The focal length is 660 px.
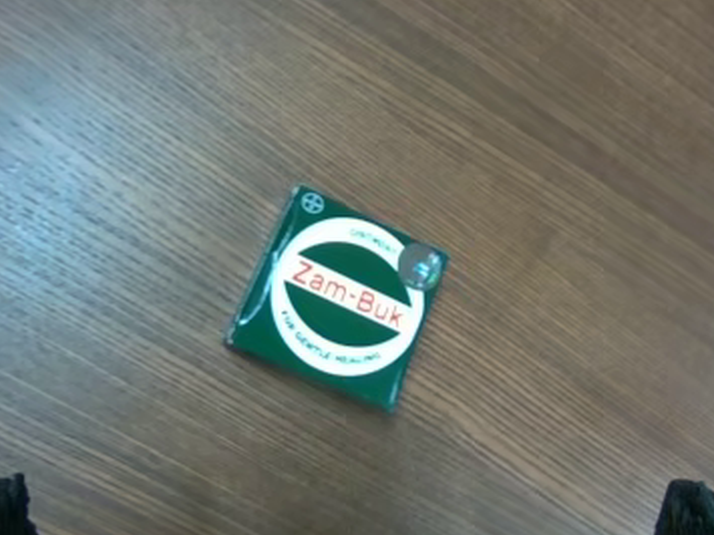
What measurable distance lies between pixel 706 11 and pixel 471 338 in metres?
0.21

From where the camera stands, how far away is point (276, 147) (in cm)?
26.0

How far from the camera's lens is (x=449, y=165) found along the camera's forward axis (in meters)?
0.28

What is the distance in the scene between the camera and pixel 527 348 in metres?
0.28

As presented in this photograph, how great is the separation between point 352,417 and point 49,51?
7.07 inches

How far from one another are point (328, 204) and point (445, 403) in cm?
9.4

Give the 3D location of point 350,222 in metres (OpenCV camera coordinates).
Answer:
(-0.002, -0.016, 0.234)

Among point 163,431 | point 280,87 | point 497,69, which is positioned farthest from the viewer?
point 497,69

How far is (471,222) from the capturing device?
27.7 cm

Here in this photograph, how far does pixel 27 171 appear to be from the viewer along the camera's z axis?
9.23 inches

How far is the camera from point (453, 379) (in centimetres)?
26.5

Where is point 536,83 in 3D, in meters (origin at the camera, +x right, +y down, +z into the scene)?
(0.080, -0.083, 0.296)

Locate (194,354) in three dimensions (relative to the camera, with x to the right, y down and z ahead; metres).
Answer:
(-0.060, 0.032, 0.240)

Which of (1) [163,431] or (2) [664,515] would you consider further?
(1) [163,431]

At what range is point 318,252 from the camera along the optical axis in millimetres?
229

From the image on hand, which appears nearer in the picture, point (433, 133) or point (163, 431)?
point (163, 431)

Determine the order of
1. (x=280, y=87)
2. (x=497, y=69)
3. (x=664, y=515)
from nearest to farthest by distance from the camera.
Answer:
(x=664, y=515) < (x=280, y=87) < (x=497, y=69)

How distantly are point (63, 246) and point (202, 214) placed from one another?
2.00 inches

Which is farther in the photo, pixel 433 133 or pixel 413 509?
pixel 433 133

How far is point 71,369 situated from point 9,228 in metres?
0.06

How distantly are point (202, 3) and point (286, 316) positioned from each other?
0.13 meters

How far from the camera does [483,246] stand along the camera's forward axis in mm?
277

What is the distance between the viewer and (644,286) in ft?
0.97
